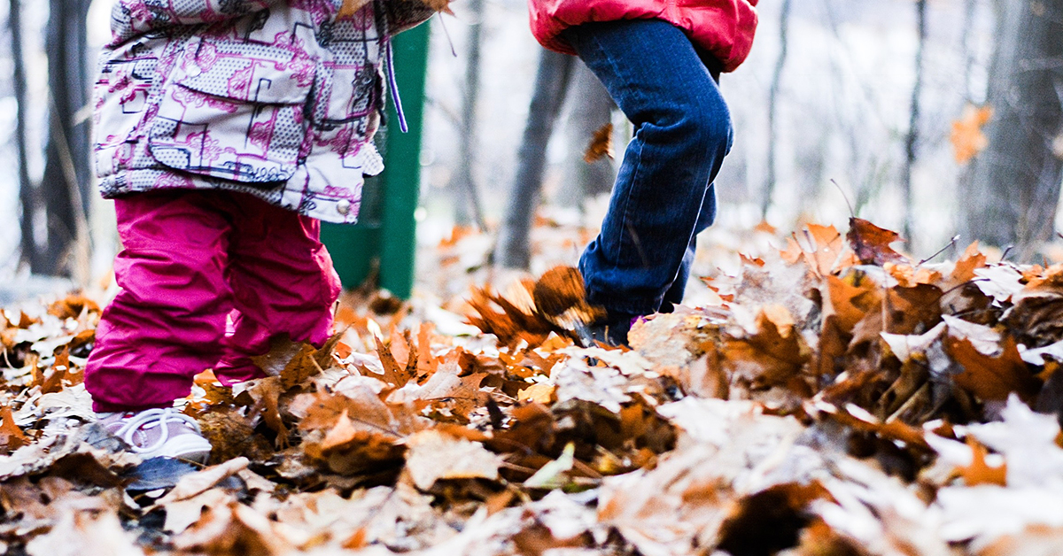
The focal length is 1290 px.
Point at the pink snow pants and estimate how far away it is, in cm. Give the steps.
Position in the image: (204, 294)
Endpoints: (85, 372), (317, 221)
Apparent size = sqrt((317 - 85)^2 + (372 - 221)^2) = 277 px
Real size: about 30.9 cm
Depth = focal length * real size / apparent size = 1290 * 30.9 / 277 = 143.9 cm
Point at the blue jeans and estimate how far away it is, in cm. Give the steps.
Position in the image: (654, 162)
Endpoints: (647, 312), (658, 21)
Apparent size = sqrt((658 - 647)^2 + (312 - 21)^2) = 291 px
Real size: about 35.0 cm
Depth = focal length * real size / apparent size = 1290 * 35.0 / 291 = 155.2 cm
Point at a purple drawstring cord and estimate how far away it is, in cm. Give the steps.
Position in the image: (394, 85)
Endpoints: (386, 40), (403, 132)
Apparent size = sqrt((403 - 386)^2 + (132 - 40)^2) = 94 px
Real size: about 11.6 cm
Depth = focal length * real size / apparent size = 1290 * 11.6 / 94 = 159.2 cm
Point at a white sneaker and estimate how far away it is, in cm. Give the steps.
Position in the image: (159, 434)
Endpoints: (100, 419), (209, 445)
Apparent size = sqrt((209 - 100)^2 + (445 - 419)^2) = 112 px
Real size: about 12.0 cm
Depth = focal length * real size / apparent size = 1290 * 12.0 / 112 = 138.2 cm
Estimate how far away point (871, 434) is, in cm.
114.3
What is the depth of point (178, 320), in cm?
141.1
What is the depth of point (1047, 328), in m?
1.285
